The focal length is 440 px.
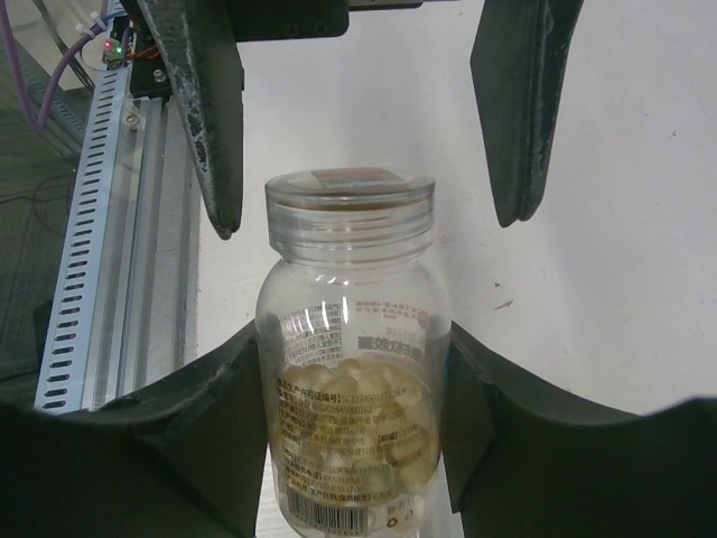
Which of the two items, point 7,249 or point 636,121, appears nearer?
point 636,121

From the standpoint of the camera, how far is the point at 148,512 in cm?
6.1

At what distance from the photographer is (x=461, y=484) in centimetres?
10.5

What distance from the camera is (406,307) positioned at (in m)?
0.10

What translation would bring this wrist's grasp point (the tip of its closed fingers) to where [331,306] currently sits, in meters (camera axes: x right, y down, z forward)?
(-0.005, -0.010, -0.049)

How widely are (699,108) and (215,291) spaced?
1.431 ft

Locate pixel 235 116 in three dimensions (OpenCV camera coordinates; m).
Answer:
(-0.036, -0.045, 0.124)

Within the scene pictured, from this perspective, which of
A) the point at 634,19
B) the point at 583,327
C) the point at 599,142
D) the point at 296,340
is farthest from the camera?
the point at 634,19

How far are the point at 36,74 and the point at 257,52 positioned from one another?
698 millimetres

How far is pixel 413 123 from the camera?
39.6 centimetres

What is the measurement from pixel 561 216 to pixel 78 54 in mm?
548

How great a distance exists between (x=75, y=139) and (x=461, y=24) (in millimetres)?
937

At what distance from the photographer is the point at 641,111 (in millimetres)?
376

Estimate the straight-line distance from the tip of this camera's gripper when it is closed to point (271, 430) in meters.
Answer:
0.05

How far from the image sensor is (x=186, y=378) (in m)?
0.09

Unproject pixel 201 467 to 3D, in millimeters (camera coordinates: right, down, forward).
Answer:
(-27, 33, 74)

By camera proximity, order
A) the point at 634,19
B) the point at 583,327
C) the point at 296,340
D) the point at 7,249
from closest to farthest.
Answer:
the point at 296,340, the point at 583,327, the point at 634,19, the point at 7,249

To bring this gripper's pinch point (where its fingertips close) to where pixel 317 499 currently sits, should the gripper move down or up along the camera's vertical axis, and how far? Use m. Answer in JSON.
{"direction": "down", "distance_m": 0.039}

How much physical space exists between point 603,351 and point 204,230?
1.060 feet

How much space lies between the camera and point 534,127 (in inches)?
4.14

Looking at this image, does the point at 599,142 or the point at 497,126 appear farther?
the point at 599,142

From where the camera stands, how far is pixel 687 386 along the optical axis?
282 millimetres

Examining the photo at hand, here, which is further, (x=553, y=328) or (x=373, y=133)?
(x=373, y=133)

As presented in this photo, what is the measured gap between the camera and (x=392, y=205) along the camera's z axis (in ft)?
0.29

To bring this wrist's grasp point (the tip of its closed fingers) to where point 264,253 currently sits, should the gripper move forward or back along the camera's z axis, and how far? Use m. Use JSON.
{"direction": "forward", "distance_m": 0.208}

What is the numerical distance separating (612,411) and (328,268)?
60 millimetres

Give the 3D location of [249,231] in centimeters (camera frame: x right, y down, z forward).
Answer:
(-9.4, -3.4, 36.7)
